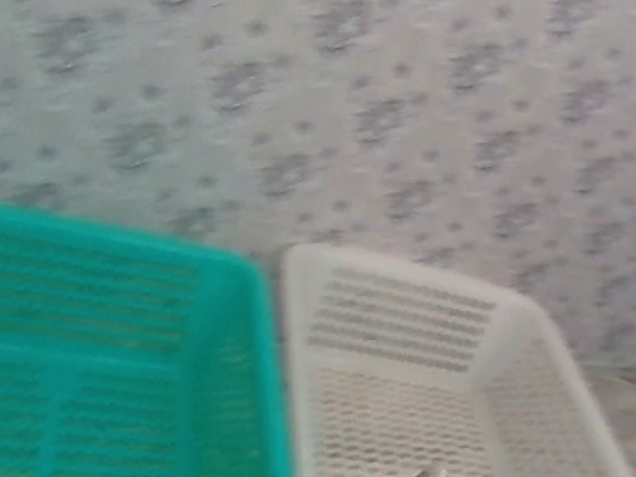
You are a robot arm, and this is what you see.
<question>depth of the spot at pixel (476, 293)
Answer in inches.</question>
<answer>Roughly 26.3 in.</answer>
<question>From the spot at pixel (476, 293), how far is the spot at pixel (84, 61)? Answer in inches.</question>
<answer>Roughly 15.3 in in a straight line.</answer>
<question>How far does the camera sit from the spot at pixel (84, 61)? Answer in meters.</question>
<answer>Looks like 0.496 m.</answer>
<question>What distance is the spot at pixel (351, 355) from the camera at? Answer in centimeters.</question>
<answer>Somewhere near 66.6 cm.</answer>
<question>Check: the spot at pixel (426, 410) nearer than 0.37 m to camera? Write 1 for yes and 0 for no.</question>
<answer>0</answer>
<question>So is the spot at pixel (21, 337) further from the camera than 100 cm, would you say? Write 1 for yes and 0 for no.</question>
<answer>0</answer>
